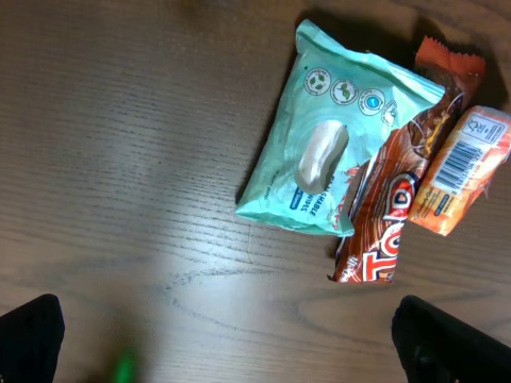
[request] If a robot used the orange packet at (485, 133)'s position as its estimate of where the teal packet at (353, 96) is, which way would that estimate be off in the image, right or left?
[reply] right
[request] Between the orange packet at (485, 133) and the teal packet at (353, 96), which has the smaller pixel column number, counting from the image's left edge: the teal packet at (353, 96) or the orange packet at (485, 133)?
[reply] the teal packet
